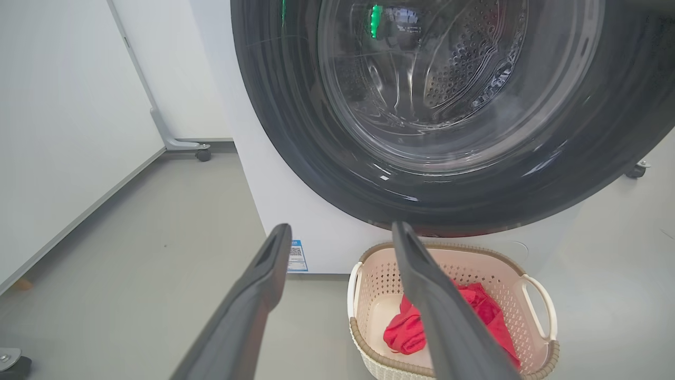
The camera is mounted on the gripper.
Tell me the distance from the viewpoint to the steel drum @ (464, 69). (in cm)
33.9 centimeters
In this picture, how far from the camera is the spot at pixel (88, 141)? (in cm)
70.7 centimeters
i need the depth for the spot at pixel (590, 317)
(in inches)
18.5 inches
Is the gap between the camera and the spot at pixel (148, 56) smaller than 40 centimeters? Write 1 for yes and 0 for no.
0
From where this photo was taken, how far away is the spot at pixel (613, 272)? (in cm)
54.5 centimeters
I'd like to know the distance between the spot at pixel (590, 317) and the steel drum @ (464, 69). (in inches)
20.8 inches
